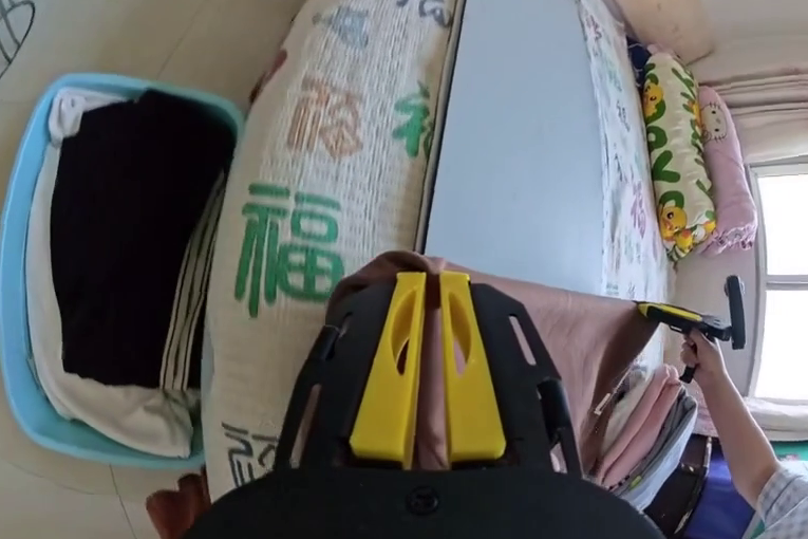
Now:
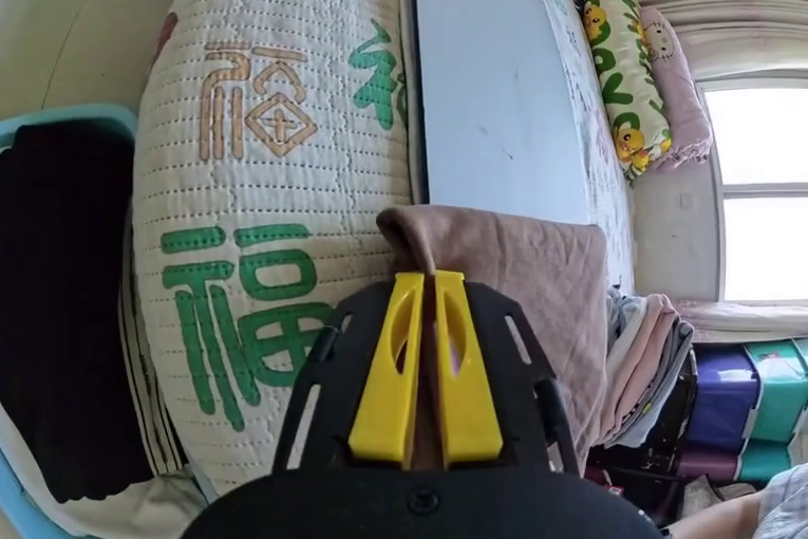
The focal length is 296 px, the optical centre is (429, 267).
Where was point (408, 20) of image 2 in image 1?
[446, 82]
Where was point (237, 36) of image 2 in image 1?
[324, 77]
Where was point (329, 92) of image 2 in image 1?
[376, 125]
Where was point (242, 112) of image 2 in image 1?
[318, 126]
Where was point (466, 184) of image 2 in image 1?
[467, 208]
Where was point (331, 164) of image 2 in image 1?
[366, 171]
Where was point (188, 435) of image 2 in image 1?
[215, 313]
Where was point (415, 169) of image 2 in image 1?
[427, 189]
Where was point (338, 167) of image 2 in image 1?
[371, 174]
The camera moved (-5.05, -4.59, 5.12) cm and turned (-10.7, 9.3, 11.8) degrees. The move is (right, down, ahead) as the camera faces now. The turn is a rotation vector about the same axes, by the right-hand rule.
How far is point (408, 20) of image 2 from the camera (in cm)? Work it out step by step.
Same point in image 1: (446, 82)
Lens distortion: too large to triangulate
Depth ≈ 17.5 cm
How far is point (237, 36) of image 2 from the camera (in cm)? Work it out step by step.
Same point in image 1: (324, 77)
Lens distortion: too large to triangulate
Depth ≈ 10.5 cm
